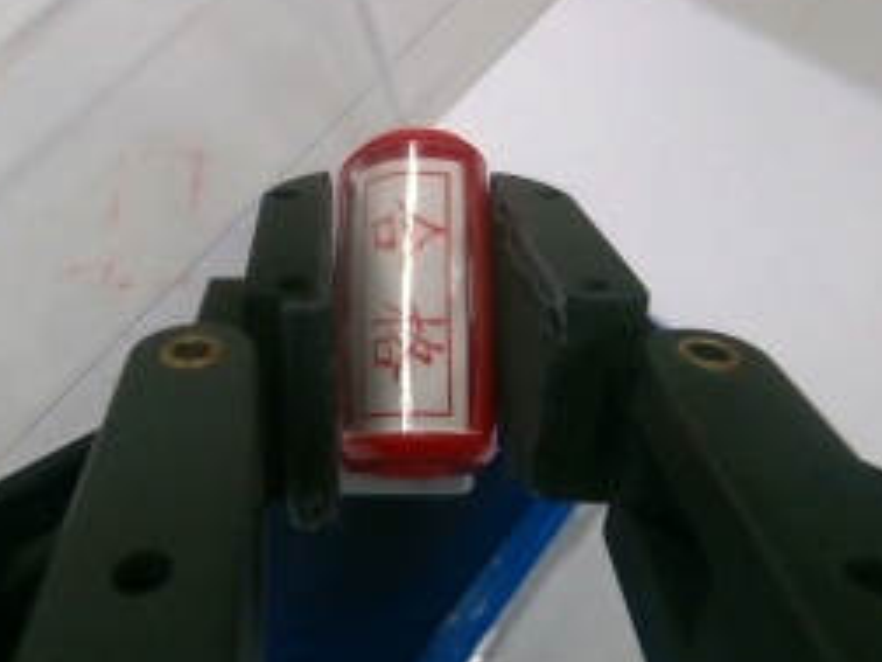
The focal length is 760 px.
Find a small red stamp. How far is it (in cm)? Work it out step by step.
Position in the image: (414, 316)
Edges: (410, 130), (419, 477)
Apparent size = sqrt((419 - 410)^2 + (477 - 130)^2) = 347 px
Physical size ≈ 4.9 cm
Distance = focal length * physical size / apparent size = 760 * 4.9 / 347 = 10.7 cm
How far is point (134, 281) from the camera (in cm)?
20.5
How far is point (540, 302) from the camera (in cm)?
8.8
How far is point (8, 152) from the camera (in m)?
0.221
